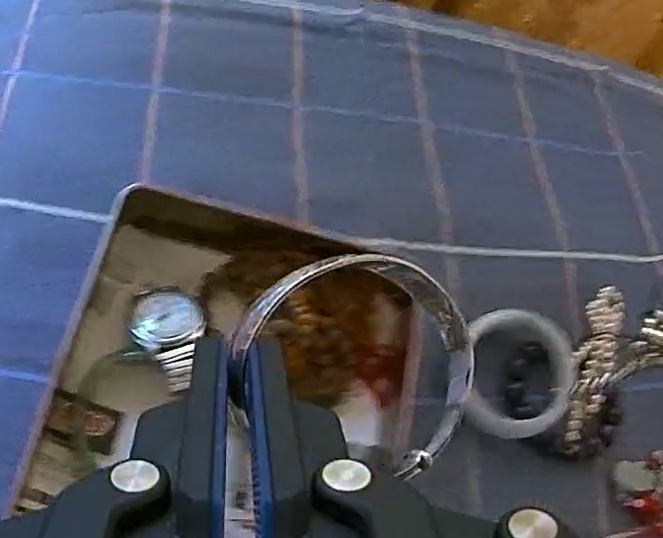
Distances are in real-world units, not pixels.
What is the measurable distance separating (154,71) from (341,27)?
0.137m

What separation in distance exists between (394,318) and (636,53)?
99.9 cm

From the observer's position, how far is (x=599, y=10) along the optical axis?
0.774 m

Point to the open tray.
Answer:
(116,255)

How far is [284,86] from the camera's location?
0.373 m

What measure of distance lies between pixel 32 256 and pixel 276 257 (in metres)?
0.125

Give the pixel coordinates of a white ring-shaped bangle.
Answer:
(521,378)

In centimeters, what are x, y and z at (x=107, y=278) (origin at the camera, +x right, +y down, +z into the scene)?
(-11.0, 0.6, 28.6)

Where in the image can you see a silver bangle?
(452, 319)

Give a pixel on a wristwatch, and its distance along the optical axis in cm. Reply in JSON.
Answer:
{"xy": [171, 321], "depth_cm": 27.6}

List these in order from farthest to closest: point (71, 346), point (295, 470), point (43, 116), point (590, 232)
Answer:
point (590, 232) → point (43, 116) → point (71, 346) → point (295, 470)

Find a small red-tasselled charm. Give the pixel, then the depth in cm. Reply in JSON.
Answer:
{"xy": [644, 482], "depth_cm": 32.5}

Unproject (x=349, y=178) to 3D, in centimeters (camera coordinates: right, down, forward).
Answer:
(1.1, -5.3, 35.9)

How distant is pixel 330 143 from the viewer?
1.199 feet

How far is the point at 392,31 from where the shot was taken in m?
0.417

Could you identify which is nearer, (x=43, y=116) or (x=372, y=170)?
(x=43, y=116)

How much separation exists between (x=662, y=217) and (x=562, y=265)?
127 millimetres

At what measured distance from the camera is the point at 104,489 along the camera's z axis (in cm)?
7.6

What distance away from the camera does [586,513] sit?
0.312m

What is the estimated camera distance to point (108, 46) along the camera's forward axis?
0.346m

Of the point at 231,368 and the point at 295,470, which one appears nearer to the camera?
the point at 295,470

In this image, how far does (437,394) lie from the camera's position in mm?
318
